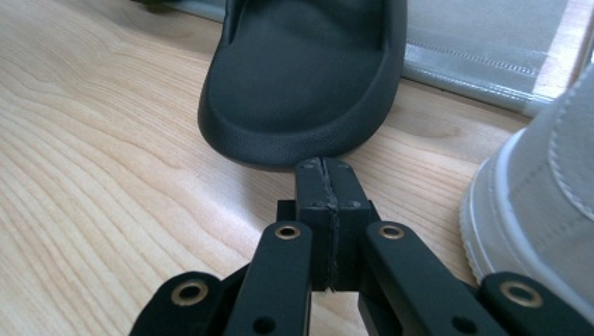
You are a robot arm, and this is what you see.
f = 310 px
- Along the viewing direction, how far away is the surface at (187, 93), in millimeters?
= 205
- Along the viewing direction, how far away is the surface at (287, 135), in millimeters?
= 100
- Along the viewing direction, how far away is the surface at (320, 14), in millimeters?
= 158
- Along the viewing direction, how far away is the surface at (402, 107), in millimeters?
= 173
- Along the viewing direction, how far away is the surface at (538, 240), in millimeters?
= 82
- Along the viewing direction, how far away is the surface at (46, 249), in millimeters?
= 154
